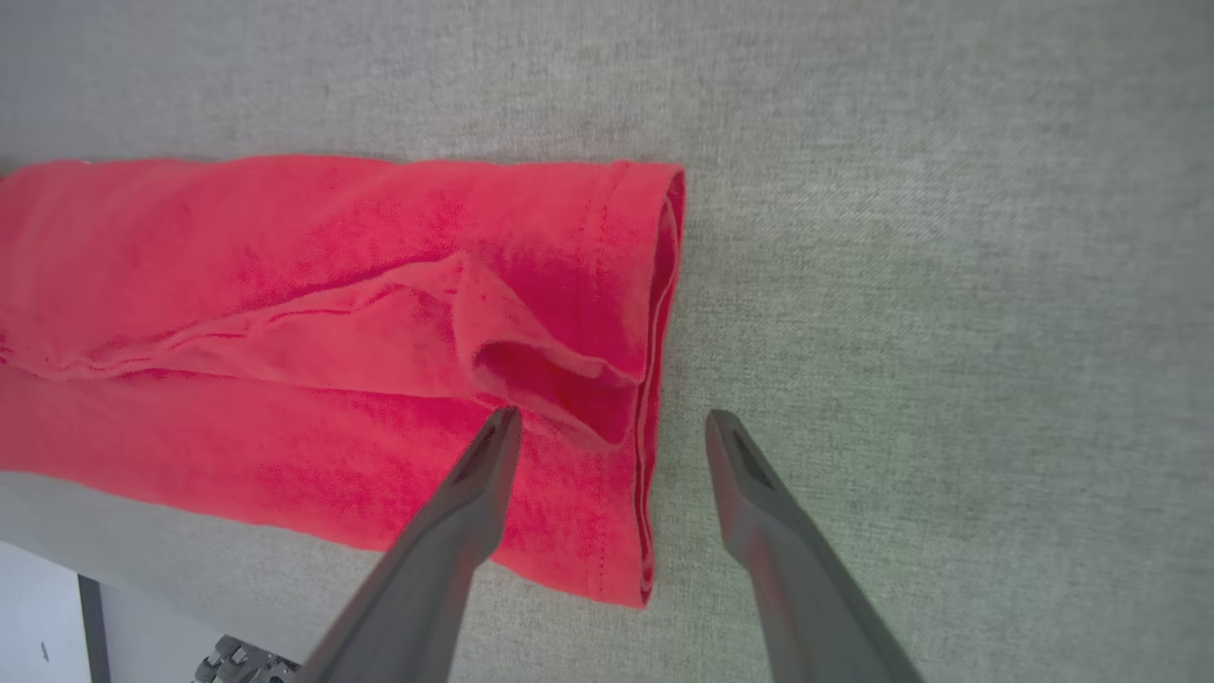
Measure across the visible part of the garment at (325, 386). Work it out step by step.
Real size ~ 12.5 cm
Opposite edges: (313, 535), (345, 158)
Size in pixels = sqrt((345 - 313)**2 + (535 - 158)**2) = 378 px
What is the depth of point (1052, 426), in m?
0.10
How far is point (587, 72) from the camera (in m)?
0.12
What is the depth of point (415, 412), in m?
0.14
